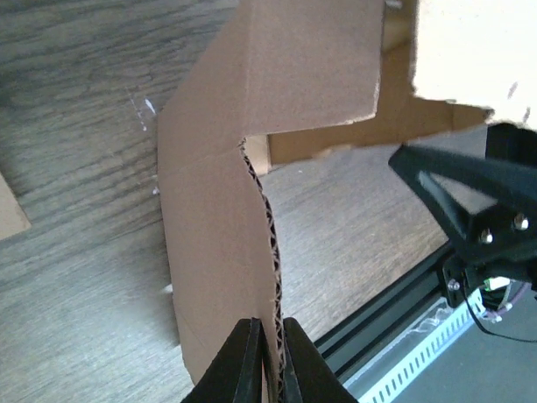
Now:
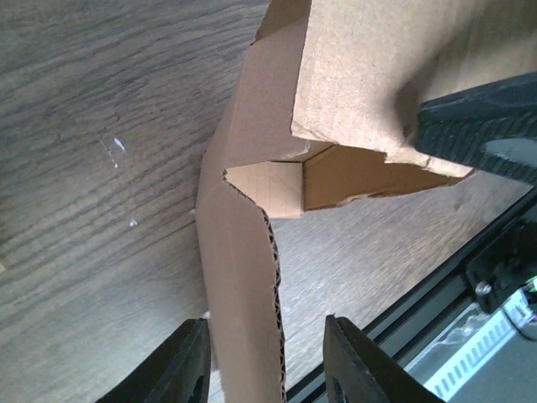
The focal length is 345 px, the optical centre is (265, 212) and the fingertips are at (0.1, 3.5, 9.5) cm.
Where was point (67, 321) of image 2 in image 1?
[80, 285]
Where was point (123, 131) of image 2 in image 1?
[155, 93]
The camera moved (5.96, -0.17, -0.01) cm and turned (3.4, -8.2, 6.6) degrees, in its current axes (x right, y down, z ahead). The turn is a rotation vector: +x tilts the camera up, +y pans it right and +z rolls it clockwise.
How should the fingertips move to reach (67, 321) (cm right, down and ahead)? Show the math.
Same point in image 1: (80, 285)
Lens distortion: small
With the camera's turn undone = (80, 285) rotated by (-3.4, 8.2, -6.6) degrees = (147, 319)
Shift in x = 147 − 67 = 80 px
Pixels from centre = 147 − 265 = -118 px
Depth = (focal length × move right − pixels from centre × move ahead) / shift = (345 × 5.96 − (-118) × (-0.01)) / 80 = (2056.2 − 1.18) / 80 = 2055.02 / 80 = 25.7 cm
Right of the camera ≈ -14.9 cm
Down from the camera ≈ 8.2 cm
Offset = (right, down, depth) − fingertips = (-14.9, 8.2, 25.7) − (0.1, 3.5, 9.5) = (-15.0, 4.7, 16.2) cm
Would the fingertips close on that exact spot? no
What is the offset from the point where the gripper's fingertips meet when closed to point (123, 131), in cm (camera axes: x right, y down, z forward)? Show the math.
Same point in image 1: (155, 93)
Lens distortion: small
With the camera's turn undone = (155, 93) rotated by (-3.4, 8.2, -6.6) degrees = (198, 129)
Shift in x = 198 − 123 = 75 px
Pixels from centre = 198 − 265 = -67 px
Depth = (focal length × move right − pixels from centre × move ahead) / shift = (345 × 5.96 − (-67) × (-0.01)) / 75 = (2056.2 − 0.67) / 75 = 2055.53 / 75 = 27.4 cm
Right of the camera ≈ -11.5 cm
Down from the camera ≈ -6.5 cm
Offset = (right, down, depth) − fingertips = (-11.5, -6.5, 27.4) − (0.1, 3.5, 9.5) = (-11.6, -10.0, 17.9) cm
Would the fingertips close on that exact spot? no
